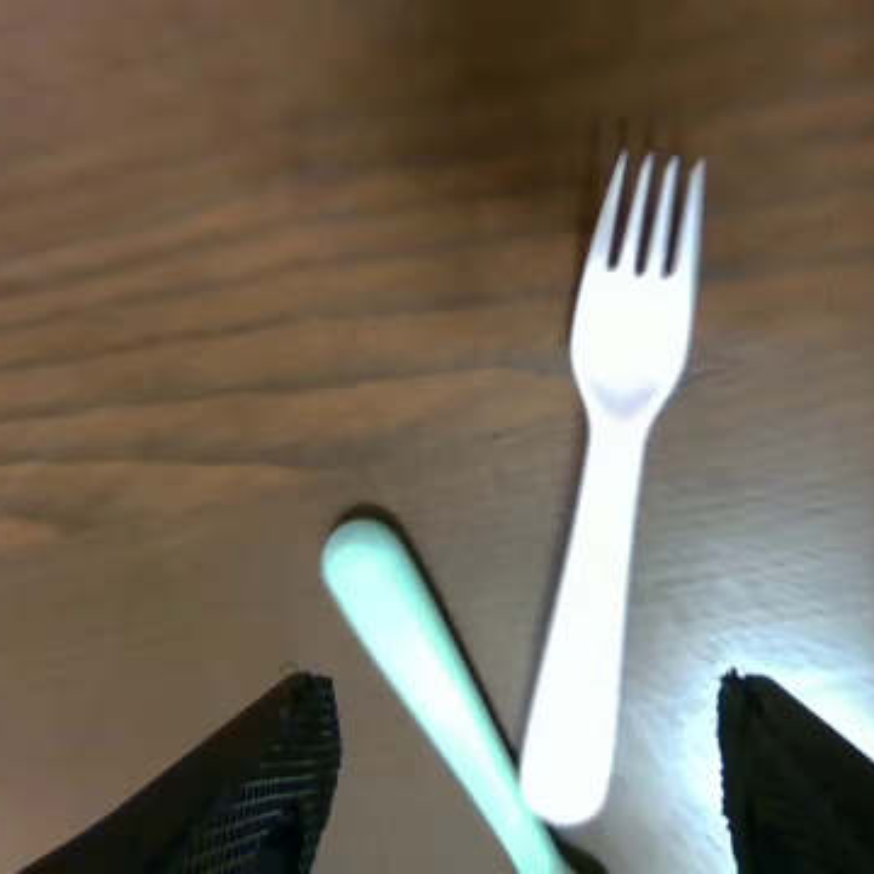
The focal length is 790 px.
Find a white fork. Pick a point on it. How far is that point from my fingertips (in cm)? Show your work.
Where the fingertips would meet: pixel (509, 717), depth: about 9.5 cm
White fork: pixel (639, 292), depth: about 17.6 cm
Ahead = object depth - fingertip depth = 17.6 - 9.5 = 8.1 cm
Right of the fingertips: about 2.8 cm
Down from the fingertips: about -6.6 cm
Total distance = sqrt(ahead^2 + right^2 + down^2) = sqrt(8.1^2 + 2.8^2 + (-6.6)^2) = 10.8 cm
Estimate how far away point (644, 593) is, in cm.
19.3
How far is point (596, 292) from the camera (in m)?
0.178
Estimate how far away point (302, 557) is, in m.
0.204
